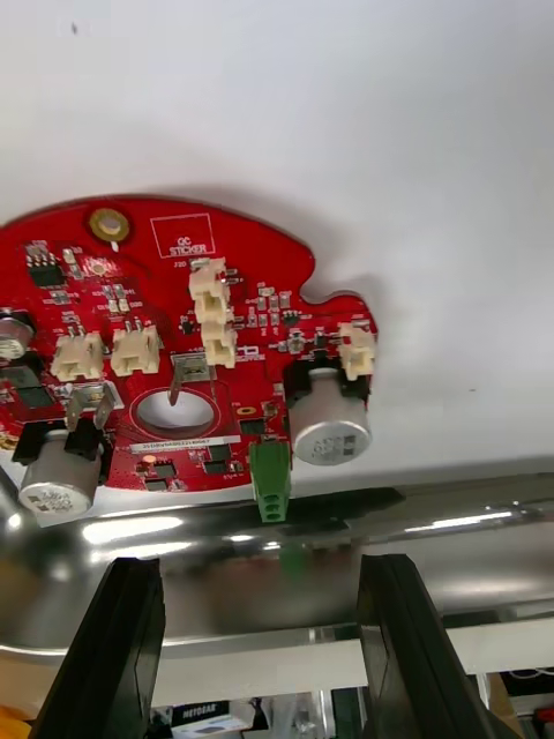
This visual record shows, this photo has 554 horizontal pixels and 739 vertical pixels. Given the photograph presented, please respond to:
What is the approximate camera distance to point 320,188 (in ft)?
0.28

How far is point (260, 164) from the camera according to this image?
0.08 meters

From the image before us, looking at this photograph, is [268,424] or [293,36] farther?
[268,424]

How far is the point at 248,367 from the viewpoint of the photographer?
97 millimetres

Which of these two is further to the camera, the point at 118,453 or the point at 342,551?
the point at 342,551

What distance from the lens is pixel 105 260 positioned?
7.6cm

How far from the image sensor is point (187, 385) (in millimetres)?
100

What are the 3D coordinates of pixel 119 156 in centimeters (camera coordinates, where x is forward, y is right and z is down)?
(8.1, -2.6, -3.6)

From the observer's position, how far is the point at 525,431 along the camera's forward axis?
12.5 centimetres

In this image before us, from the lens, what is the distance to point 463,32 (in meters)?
0.07

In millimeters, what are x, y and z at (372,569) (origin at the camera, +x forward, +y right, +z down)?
(94, 22, 44)

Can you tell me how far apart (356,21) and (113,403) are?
0.09m

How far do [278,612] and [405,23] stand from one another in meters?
0.14

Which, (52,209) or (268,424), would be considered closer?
(52,209)

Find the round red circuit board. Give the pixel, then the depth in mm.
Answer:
(173, 346), 91 mm

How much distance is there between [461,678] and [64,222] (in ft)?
0.31

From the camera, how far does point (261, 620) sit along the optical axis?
12.8 cm

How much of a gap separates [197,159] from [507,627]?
0.762ft
